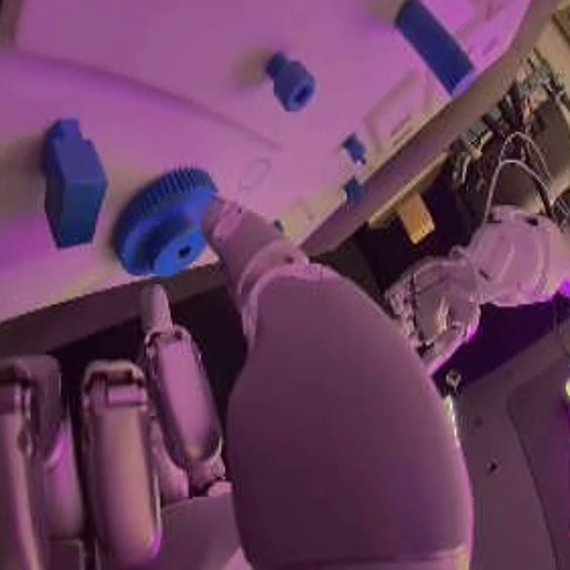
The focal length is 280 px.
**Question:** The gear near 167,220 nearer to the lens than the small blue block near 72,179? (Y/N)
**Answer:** N.

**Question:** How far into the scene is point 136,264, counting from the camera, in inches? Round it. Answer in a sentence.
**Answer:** Relative to the camera, point 136,264 sits at a depth of 5 inches.

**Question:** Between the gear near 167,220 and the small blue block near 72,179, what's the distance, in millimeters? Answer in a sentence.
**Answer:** In the real scene, the gear near 167,220 and the small blue block near 72,179 are separated by 64 millimeters, point to point.

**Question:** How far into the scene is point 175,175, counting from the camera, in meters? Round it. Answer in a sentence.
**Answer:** From where the picture was taken, point 175,175 is about 0.11 meters away.

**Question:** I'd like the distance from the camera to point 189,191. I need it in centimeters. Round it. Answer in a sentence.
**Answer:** The camera sees point 189,191 at a depth of 11 centimeters.

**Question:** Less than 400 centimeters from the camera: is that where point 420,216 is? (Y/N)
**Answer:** Y.

